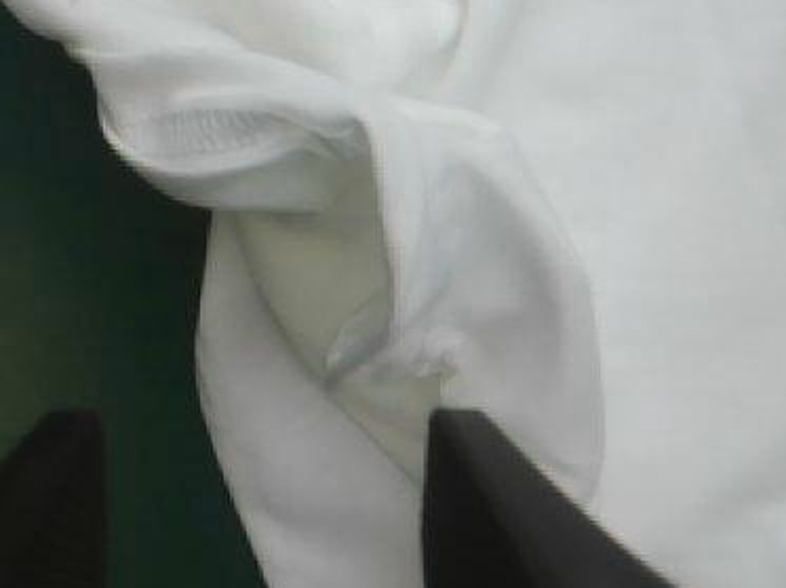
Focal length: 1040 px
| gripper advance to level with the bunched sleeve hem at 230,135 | 1.8 in |
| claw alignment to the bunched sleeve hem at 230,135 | left 0.2 in, up 1.1 in |
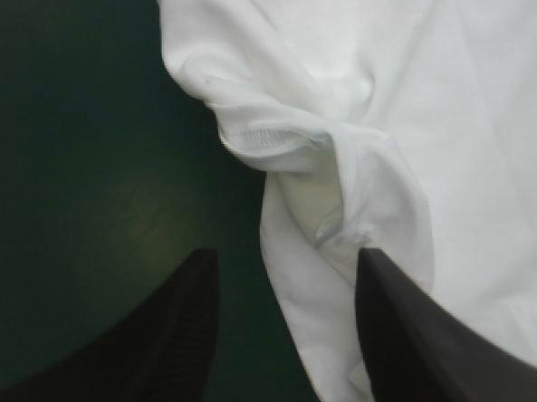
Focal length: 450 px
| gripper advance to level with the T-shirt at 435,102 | 3.6 in |
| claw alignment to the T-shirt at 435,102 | right 2.5 in, up 1.1 in |
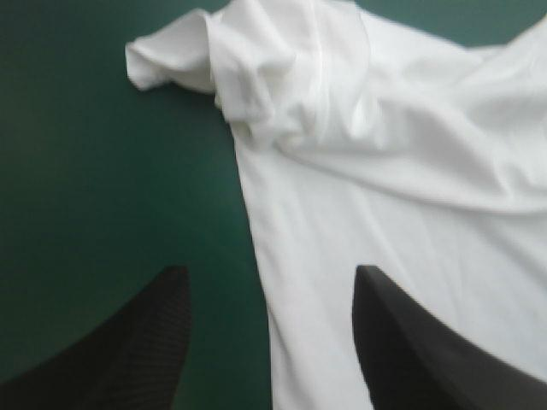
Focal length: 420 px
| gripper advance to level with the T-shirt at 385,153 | 6.6 in |
